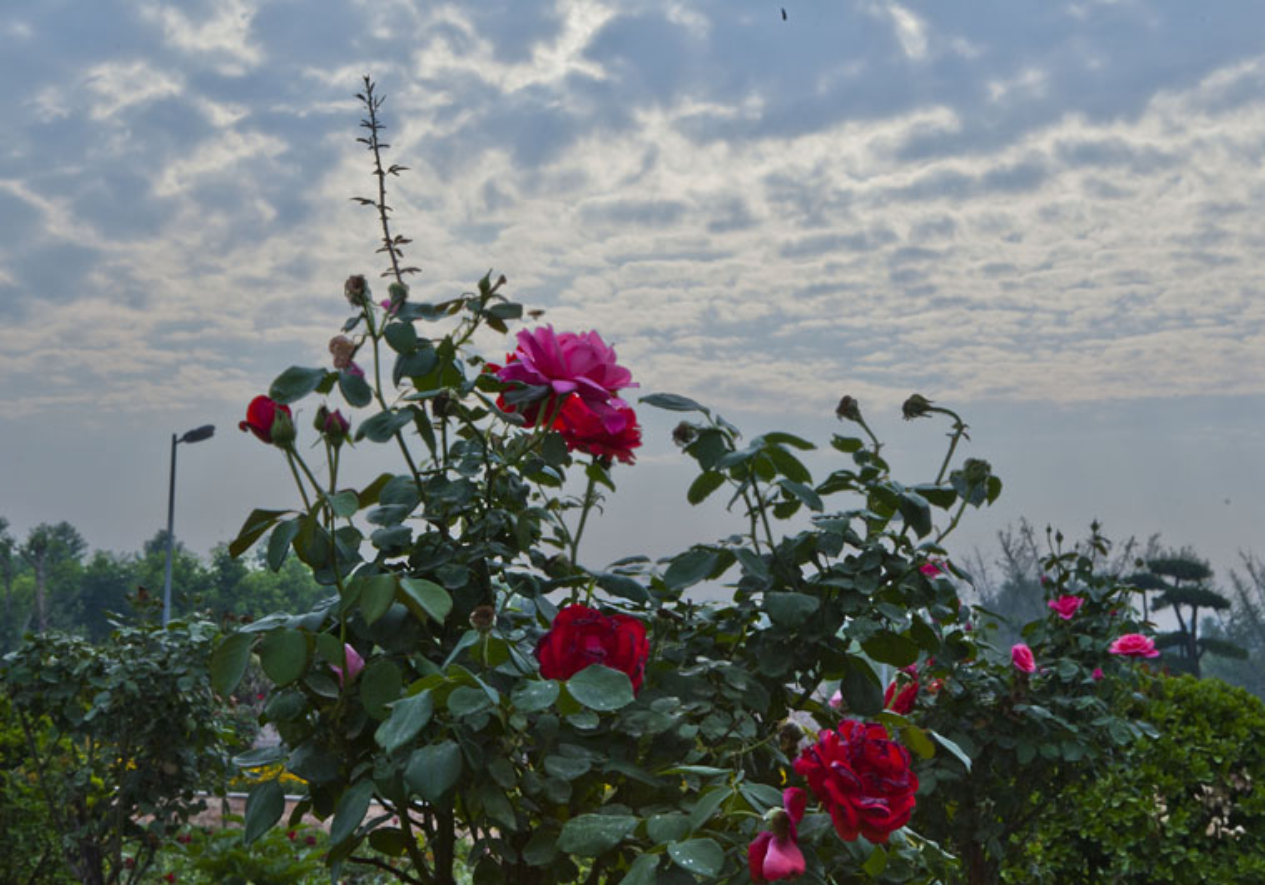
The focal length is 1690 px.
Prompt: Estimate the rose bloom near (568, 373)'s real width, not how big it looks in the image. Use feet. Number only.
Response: 0.4

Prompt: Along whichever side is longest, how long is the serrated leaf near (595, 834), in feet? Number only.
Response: 0.2

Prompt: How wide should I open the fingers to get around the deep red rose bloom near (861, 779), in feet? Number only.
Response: 0.3

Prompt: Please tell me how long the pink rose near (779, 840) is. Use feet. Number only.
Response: 0.2

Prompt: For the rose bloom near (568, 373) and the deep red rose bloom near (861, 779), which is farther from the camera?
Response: rose bloom

